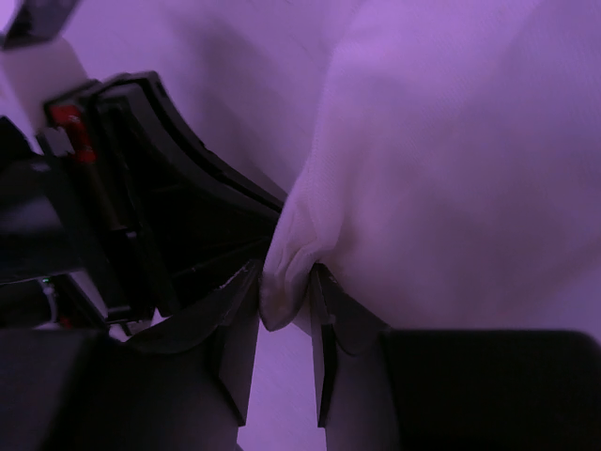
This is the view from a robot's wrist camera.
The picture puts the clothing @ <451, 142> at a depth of 0.140 m.
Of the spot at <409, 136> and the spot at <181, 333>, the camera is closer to the spot at <181, 333>.
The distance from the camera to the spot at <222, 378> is 0.078 m.
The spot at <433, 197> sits 0.148 m from the camera.
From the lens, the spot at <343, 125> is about 0.151 m away.
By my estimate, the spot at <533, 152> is 0.128 m from the camera.
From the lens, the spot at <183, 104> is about 0.242 m away.
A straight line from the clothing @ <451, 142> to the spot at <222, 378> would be 0.117 m long.
